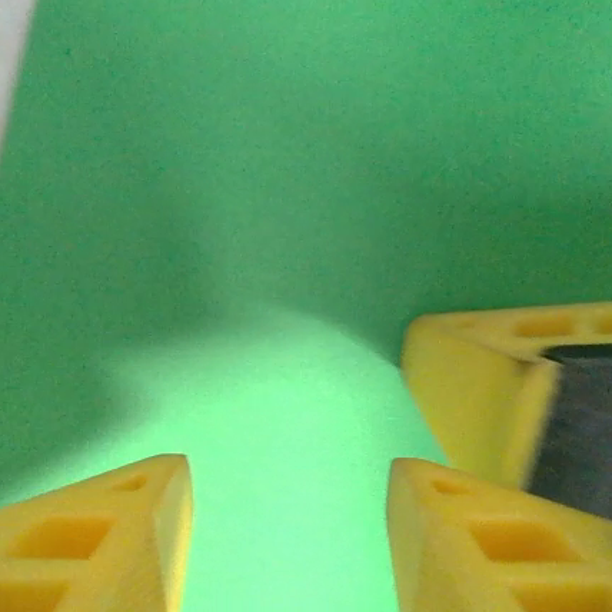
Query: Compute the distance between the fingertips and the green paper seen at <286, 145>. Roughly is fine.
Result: 63 mm
